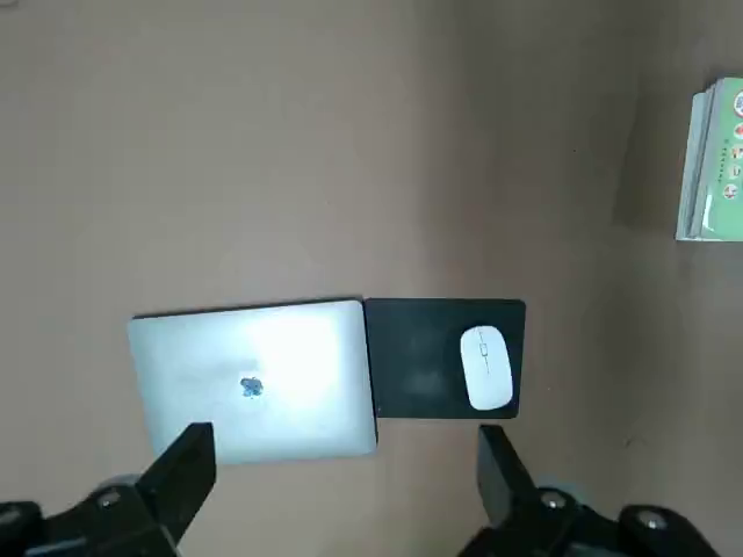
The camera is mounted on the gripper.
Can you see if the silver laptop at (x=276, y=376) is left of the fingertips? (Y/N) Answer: Y.
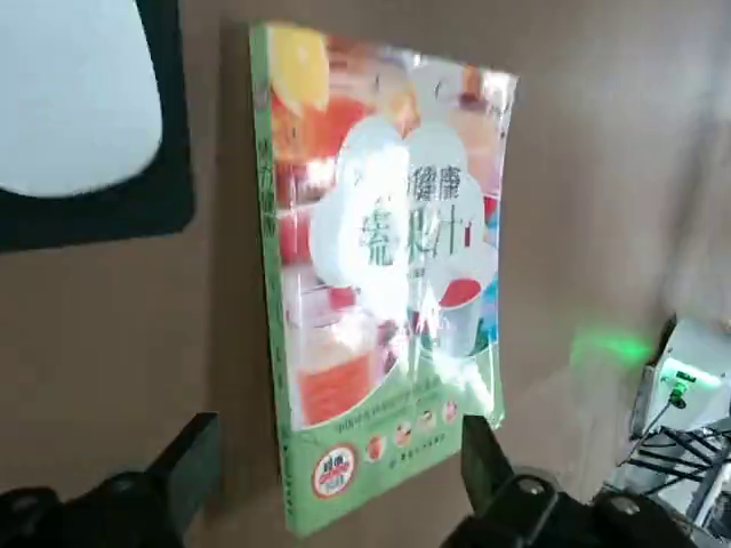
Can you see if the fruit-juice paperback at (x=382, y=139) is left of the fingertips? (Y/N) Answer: N.
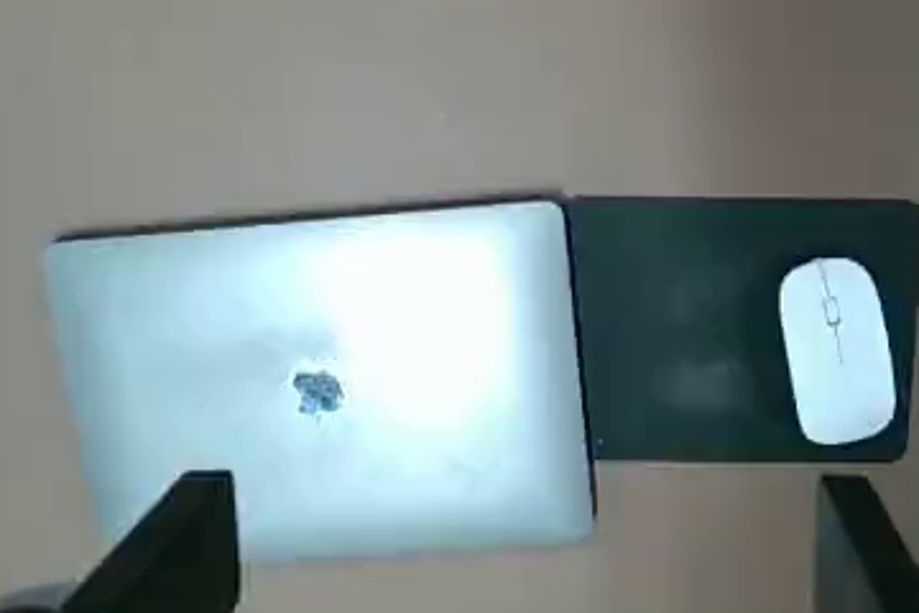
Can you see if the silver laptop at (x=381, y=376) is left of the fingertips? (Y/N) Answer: Y.
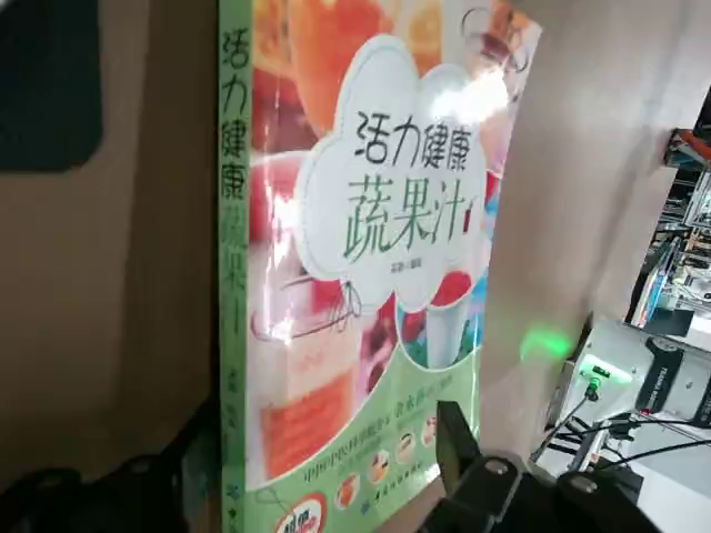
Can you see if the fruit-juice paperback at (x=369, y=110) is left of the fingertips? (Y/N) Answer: N.
